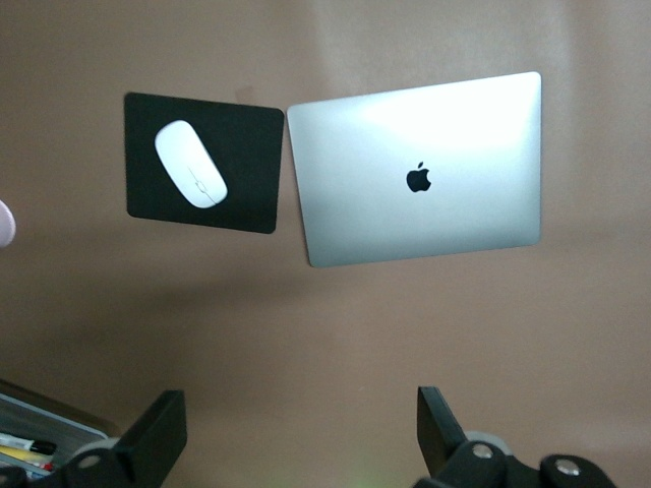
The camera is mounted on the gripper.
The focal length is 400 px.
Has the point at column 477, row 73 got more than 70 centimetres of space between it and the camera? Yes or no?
no

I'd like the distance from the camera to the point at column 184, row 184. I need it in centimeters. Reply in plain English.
The z-distance from the camera to the point at column 184, row 184 is 49.9 centimetres.

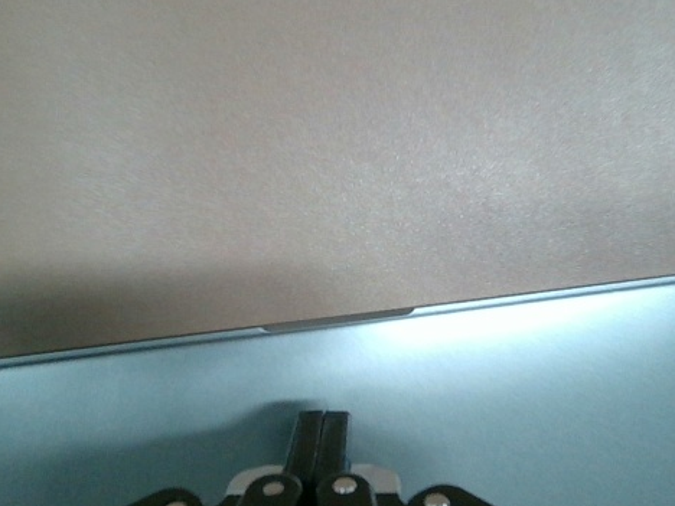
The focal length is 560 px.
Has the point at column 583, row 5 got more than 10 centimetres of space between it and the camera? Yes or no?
yes

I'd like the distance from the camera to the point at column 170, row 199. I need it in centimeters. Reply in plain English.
The z-distance from the camera to the point at column 170, row 199 is 19.9 centimetres.

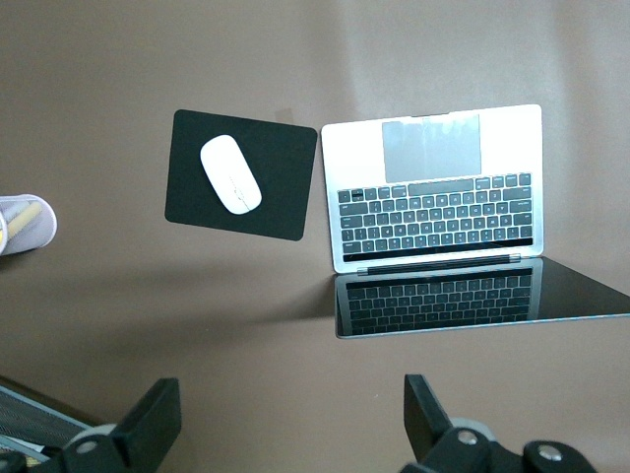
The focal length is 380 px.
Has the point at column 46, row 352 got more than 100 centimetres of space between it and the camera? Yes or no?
no

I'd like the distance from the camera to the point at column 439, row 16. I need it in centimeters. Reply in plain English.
The z-distance from the camera to the point at column 439, row 16 is 50.9 centimetres.

